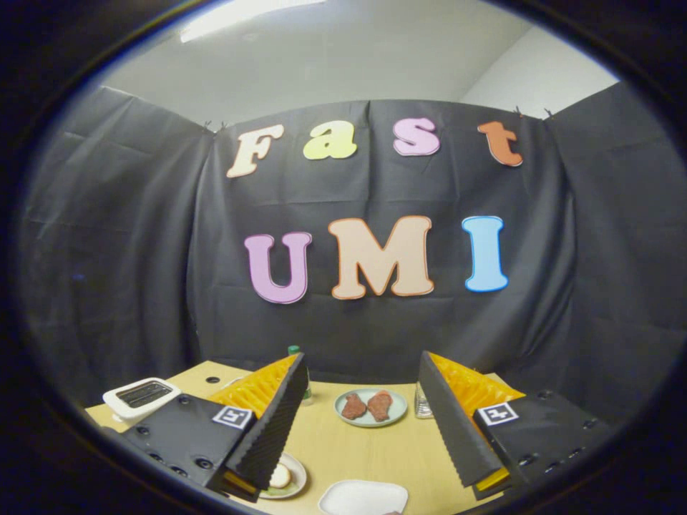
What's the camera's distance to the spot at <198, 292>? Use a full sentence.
The estimated depth of the spot at <198, 292> from the camera is 0.951 meters.
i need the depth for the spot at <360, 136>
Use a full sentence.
Measured from the camera, the spot at <360, 136> is 0.856 meters away.
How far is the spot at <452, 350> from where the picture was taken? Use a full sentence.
The range from the camera to the spot at <452, 350> is 0.734 meters.
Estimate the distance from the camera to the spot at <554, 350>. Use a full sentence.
Looking through the camera, the spot at <554, 350> is about 0.621 meters away.
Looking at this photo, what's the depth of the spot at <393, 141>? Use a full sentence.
In camera coordinates, the spot at <393, 141> has a depth of 0.831 meters.
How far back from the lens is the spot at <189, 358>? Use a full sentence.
In camera coordinates, the spot at <189, 358> has a depth of 0.846 meters.
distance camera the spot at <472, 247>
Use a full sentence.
Relative to the camera, the spot at <472, 247> sits at a depth of 0.754 meters.
